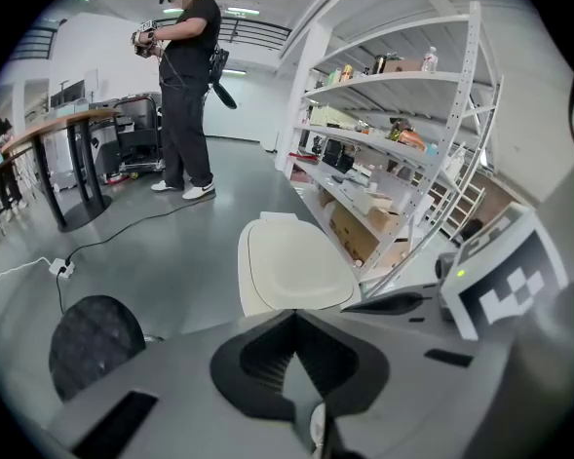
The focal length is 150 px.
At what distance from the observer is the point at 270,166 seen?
7.743 ft

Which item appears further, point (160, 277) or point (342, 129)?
point (342, 129)

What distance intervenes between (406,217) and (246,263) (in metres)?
0.692

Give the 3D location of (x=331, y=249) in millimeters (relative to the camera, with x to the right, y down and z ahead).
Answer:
(102, 46, 322)

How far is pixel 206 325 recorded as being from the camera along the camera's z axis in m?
0.457

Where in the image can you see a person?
(188,84)

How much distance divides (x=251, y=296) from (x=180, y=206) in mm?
1117

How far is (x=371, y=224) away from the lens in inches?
28.42

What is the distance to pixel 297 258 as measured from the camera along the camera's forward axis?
283 mm

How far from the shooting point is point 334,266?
0.287 metres

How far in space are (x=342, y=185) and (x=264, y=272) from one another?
975 millimetres

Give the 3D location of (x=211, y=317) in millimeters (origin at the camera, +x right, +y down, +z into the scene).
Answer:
(-296, 338, 486)

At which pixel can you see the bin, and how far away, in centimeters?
[290, 268], 26.2 centimeters

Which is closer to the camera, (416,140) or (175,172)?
(416,140)

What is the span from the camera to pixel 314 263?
11.07 inches

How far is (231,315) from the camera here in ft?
1.686

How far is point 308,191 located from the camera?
2113 mm

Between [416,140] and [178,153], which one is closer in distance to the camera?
[416,140]

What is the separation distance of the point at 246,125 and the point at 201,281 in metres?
5.051
